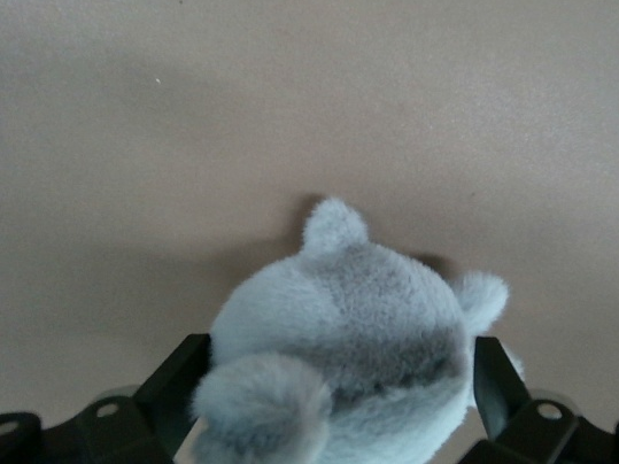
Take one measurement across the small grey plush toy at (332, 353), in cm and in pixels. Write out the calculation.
Real size ≈ 8.6 cm
Opposite edges: (218, 314), (471, 401)
Size in the image = √((471 - 218)² + (401 - 314)²) = 268 px
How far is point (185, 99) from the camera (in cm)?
15.9
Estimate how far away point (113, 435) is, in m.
0.094
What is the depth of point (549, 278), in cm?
20.3
